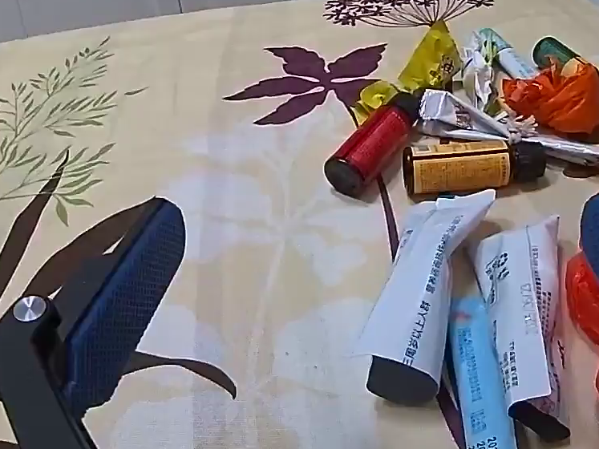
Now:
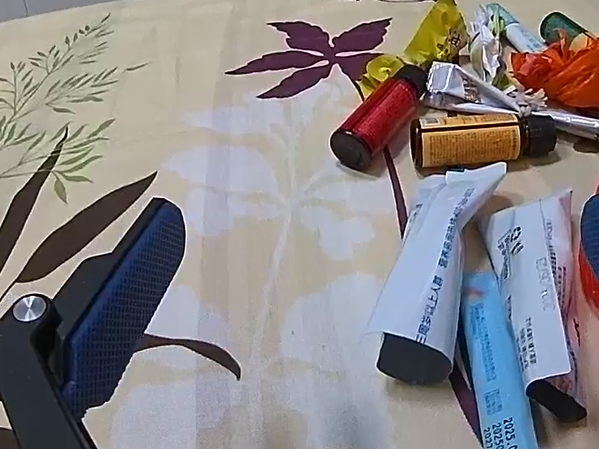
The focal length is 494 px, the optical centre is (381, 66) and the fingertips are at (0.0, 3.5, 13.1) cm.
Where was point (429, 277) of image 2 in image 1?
[417, 302]
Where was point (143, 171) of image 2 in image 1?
[142, 195]
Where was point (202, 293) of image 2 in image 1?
[198, 314]
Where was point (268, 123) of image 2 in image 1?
[262, 149]
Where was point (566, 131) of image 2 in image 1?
[556, 156]
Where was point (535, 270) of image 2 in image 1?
[519, 296]
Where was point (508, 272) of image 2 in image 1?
[495, 296]
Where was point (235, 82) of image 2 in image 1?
[232, 108]
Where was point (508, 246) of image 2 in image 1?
[495, 272]
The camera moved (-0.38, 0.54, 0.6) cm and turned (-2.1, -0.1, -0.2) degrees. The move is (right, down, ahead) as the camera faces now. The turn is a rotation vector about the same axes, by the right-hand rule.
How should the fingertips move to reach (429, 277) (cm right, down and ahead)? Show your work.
Match in image 1: (417, 302)
Lens distortion: too large to triangulate
Estimated depth ≈ 14.5 cm
Right of the camera ≈ 1.5 cm
Down from the camera ≈ 6.7 cm
Offset = (right, down, depth) − fingertips = (1.5, 6.7, 14.5) − (0.0, 3.5, 13.1) = (1.5, 3.2, 1.4) cm
Would closing now pinch that exact spot? no
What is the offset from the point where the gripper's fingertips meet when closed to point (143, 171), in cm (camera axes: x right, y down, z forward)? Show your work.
Match in image 1: (142, 195)
Lens distortion: too large to triangulate
Estimated depth ≈ 23.5 cm
Right of the camera ≈ -12.6 cm
Down from the camera ≈ 5.6 cm
Offset = (right, down, depth) − fingertips = (-12.6, 5.6, 23.5) − (0.0, 3.5, 13.1) = (-12.6, 2.1, 10.4) cm
Would closing now pinch that exact spot? no
